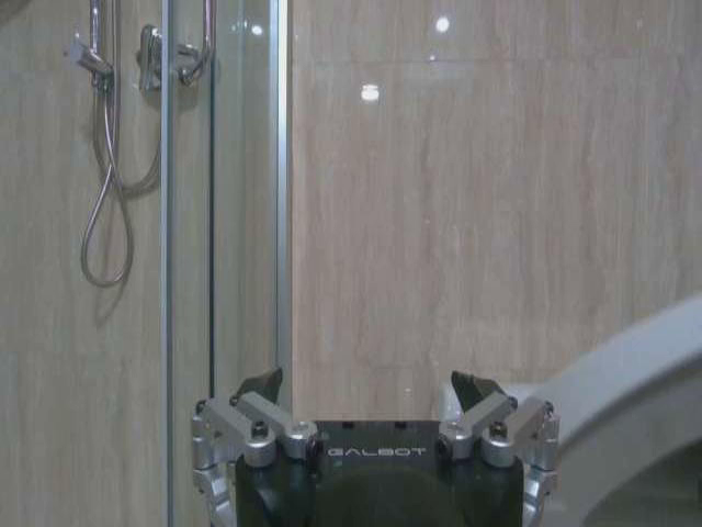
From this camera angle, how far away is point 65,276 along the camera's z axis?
990 mm

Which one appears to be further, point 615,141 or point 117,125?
point 117,125

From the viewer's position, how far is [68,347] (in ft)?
3.220

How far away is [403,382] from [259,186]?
0.494m

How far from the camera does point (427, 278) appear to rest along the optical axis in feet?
2.955

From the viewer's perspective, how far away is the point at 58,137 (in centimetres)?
100.6

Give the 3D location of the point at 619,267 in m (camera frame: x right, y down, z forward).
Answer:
(0.636, 0.004, 0.842)

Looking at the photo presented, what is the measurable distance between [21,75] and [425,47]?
3.742 ft

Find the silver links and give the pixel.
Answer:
[258,428]

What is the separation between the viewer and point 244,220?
2.283 feet

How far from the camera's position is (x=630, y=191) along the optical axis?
0.849 meters

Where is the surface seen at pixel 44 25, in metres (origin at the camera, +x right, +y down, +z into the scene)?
(-0.883, -0.514, 1.025)

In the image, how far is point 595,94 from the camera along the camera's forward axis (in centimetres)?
87.4

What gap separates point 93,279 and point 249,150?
59.1 centimetres

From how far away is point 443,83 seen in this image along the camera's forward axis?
0.916 meters

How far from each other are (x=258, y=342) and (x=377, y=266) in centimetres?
32.5
